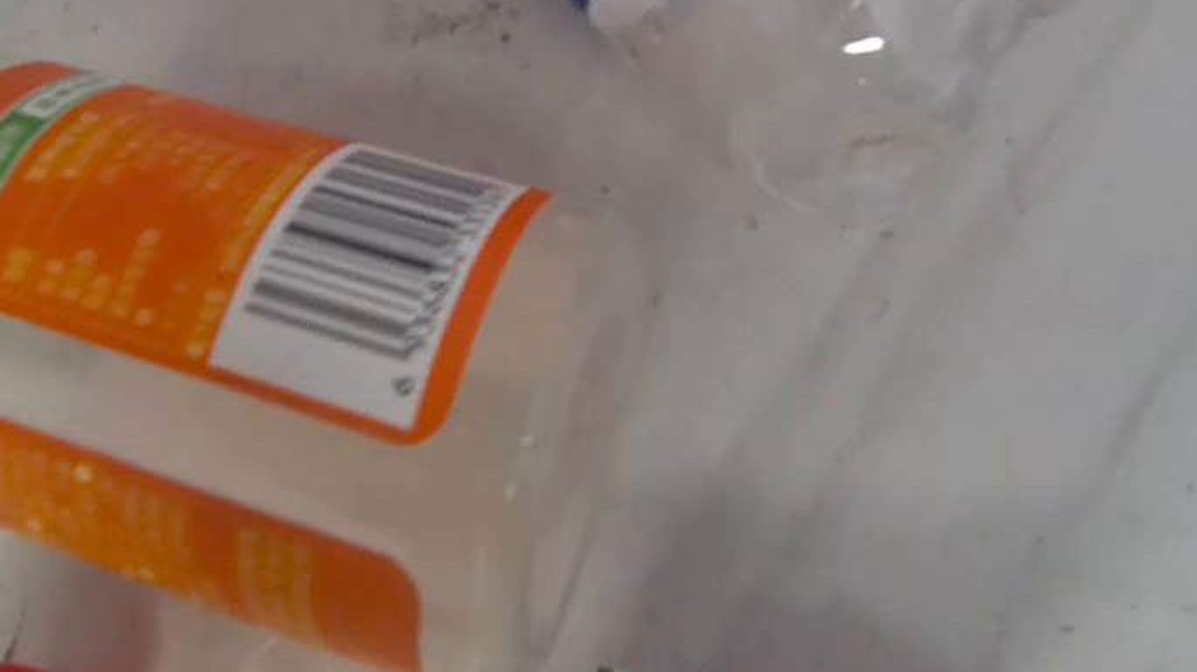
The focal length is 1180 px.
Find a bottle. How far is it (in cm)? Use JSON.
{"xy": [192, 339], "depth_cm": 12.9}
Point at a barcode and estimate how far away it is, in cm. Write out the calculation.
Pixel: (355, 280)
Endpoints: (307, 398), (417, 160)
Span in pixels = √((417 - 307)² + (398 - 160)²) = 262 px
True span ≈ 3.0 cm
Distance from the camera = focal length · true span / span in pixels = 1180 · 3.0 / 262 = 13.5 cm
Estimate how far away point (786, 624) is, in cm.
17.4
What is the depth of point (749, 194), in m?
0.18
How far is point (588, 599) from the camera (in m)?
0.18
